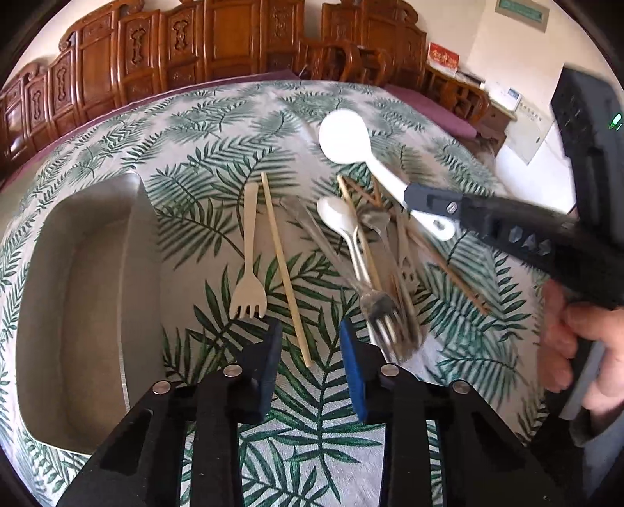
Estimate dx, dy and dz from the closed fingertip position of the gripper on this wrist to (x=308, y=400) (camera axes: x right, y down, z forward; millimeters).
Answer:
(-2, 48, 0)

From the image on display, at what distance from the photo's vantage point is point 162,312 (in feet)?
0.483

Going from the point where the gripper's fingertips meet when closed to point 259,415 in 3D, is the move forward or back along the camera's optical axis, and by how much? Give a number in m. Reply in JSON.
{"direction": "back", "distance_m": 0.065}

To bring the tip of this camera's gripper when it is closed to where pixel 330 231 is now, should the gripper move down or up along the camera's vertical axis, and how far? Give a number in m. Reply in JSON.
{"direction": "up", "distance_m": 0.064}

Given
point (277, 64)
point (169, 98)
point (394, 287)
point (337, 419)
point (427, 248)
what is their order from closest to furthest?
point (337, 419)
point (394, 287)
point (427, 248)
point (169, 98)
point (277, 64)

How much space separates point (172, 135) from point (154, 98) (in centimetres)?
78.5

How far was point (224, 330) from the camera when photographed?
14.8cm

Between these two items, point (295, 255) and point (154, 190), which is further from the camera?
point (154, 190)

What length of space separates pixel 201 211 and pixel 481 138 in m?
1.669

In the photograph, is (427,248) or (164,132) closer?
(427,248)

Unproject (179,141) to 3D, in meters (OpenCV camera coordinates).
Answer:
(-0.188, -0.176, 0.270)

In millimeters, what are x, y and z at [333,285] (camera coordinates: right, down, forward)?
(16, 15, 177)

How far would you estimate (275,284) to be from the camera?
0.171 m

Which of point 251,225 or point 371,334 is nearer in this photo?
point 371,334

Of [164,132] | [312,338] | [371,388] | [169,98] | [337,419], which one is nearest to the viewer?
[371,388]

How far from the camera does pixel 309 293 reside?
171 mm

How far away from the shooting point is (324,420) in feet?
0.408

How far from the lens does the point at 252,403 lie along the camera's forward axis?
2.67 inches

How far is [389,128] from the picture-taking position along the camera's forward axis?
36.3 cm

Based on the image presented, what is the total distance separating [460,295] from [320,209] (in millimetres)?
149

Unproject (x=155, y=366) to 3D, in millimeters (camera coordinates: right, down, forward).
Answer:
(-94, 61, 112)

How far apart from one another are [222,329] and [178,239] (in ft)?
0.301

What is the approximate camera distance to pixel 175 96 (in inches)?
15.06

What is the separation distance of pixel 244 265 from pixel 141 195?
0.101 meters

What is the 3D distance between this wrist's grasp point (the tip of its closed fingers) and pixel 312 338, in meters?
0.027

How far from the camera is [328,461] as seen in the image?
0.109m

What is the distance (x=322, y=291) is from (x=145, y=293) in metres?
0.124
